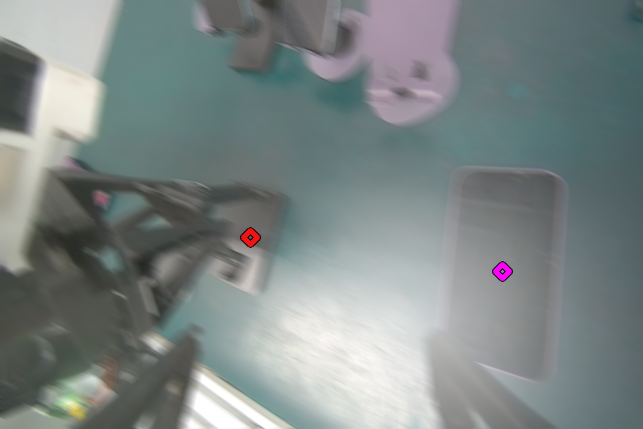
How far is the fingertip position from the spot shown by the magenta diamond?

The distance separating the spot shown by the magenta diamond from the fingertips is 18.0 centimetres.

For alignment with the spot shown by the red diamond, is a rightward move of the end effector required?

nope

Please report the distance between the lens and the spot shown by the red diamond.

From where the picture was taken, the spot shown by the red diamond is about 29.0 centimetres away.

